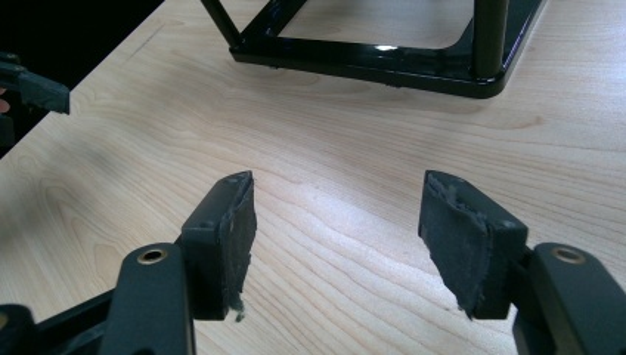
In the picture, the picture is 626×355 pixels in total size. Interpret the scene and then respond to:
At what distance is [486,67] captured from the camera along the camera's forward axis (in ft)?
0.64

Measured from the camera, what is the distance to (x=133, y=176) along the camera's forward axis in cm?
31.0

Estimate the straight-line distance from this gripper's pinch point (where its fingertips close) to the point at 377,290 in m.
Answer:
0.08

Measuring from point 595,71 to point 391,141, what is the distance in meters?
0.12

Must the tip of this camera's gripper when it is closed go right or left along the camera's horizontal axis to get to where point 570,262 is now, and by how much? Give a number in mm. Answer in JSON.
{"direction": "right", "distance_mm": 42}

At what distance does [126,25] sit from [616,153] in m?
0.98

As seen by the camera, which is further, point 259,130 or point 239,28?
point 239,28

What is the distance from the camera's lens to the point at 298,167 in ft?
0.78

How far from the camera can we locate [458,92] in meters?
0.21

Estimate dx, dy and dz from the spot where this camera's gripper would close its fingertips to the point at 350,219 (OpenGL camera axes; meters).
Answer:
(0.015, -0.020, -0.087)

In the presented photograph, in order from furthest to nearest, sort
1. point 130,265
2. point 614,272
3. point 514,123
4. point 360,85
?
point 360,85, point 514,123, point 614,272, point 130,265

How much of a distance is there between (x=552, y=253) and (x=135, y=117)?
407mm

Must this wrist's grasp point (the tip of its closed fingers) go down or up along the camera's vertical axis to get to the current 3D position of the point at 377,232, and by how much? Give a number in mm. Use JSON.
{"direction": "down", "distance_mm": 26}

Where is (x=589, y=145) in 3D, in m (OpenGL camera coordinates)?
(0.147, 0.017, -0.169)

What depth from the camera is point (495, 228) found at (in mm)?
67

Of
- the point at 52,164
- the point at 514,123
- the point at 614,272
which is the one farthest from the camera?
the point at 52,164

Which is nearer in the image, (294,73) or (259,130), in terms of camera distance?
(259,130)

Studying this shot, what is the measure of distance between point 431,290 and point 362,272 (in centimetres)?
3.7

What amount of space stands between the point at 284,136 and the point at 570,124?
18.6cm

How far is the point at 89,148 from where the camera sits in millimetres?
373

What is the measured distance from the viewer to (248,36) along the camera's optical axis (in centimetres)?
34.2

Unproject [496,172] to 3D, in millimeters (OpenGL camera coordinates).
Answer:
(104, 3, -180)

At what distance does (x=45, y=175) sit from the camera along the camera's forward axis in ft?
1.25

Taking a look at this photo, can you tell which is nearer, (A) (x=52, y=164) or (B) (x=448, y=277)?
(B) (x=448, y=277)

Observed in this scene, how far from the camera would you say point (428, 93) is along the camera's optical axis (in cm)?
22.8

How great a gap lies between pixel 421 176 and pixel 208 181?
0.549ft

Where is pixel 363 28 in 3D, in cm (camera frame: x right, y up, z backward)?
(4.8, 13.7, -29.5)
